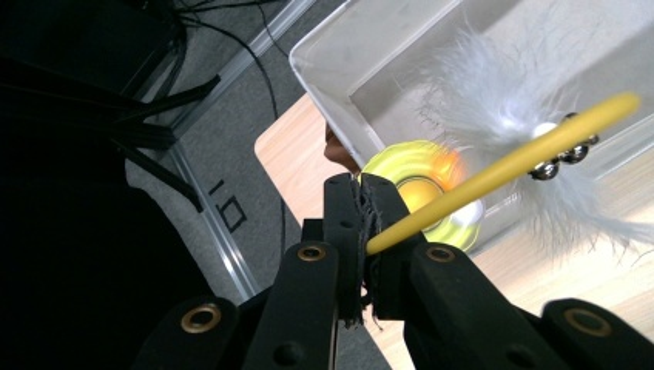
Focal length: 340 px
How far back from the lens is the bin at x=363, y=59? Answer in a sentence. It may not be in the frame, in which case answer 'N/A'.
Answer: The z-distance from the camera to the bin at x=363, y=59 is 47cm.
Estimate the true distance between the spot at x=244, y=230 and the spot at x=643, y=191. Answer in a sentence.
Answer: Measured in 3D, the distance from the spot at x=244, y=230 to the spot at x=643, y=191 is 125cm.
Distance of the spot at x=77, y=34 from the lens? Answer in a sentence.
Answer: The distance between the lens and the spot at x=77, y=34 is 124cm.
